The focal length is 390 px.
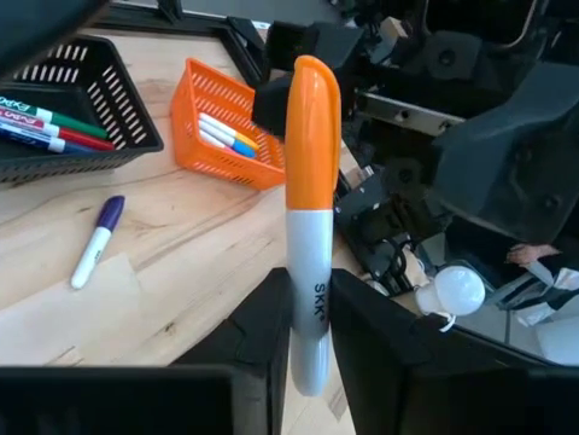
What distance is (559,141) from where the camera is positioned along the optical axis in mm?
129

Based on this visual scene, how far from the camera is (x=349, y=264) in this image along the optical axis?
0.561 metres

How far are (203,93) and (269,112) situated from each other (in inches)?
13.78

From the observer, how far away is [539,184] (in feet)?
0.439

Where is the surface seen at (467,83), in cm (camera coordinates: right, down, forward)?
(7.4, -5.6, 16.6)

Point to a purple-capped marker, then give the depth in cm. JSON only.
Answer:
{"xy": [95, 239], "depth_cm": 29.6}

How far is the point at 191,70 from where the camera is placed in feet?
1.294

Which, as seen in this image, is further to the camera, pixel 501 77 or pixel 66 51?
pixel 66 51

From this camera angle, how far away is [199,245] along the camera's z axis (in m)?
0.380

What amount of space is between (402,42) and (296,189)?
114mm

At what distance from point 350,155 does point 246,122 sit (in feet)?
0.894

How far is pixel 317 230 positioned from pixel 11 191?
10.78 inches

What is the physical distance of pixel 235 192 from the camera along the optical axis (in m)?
0.454

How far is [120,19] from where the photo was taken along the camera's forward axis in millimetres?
421

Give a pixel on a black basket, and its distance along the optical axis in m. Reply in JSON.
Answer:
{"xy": [135, 121], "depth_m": 0.333}

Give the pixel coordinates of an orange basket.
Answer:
(204, 115)

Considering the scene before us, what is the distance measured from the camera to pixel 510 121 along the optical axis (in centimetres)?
11.2

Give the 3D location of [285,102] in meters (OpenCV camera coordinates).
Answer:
(-0.002, -0.037, 0.124)

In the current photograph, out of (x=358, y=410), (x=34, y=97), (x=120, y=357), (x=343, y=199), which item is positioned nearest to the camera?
(x=358, y=410)

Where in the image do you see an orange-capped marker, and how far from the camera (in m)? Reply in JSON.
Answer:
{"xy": [311, 230], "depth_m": 0.099}

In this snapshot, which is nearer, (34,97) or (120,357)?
(120,357)
